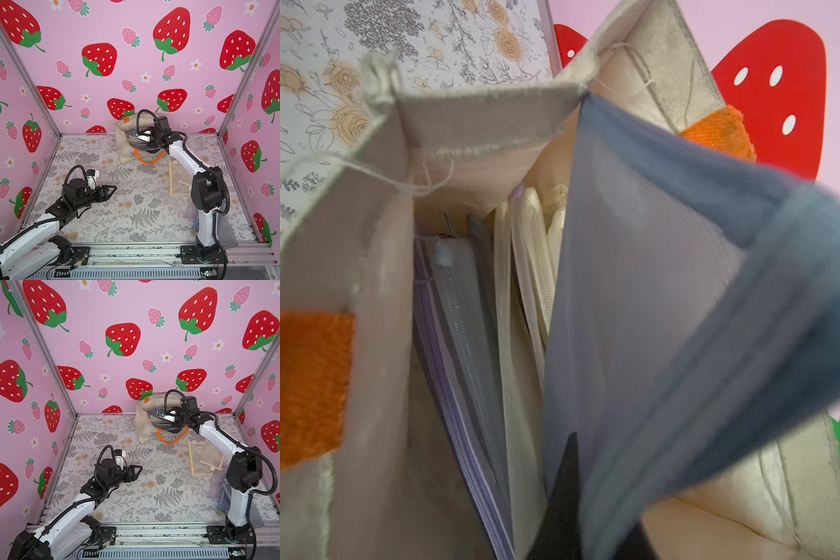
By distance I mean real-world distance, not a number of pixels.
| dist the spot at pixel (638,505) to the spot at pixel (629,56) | 17.2 cm |
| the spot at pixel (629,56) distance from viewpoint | 15.2 cm |
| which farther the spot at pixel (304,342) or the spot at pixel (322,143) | the spot at pixel (322,143) |
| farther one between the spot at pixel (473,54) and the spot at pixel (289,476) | the spot at pixel (473,54) |
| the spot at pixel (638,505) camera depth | 6.3 cm |
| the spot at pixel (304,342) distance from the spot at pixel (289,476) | 2.9 cm |
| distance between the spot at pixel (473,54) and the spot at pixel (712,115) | 31.9 cm |
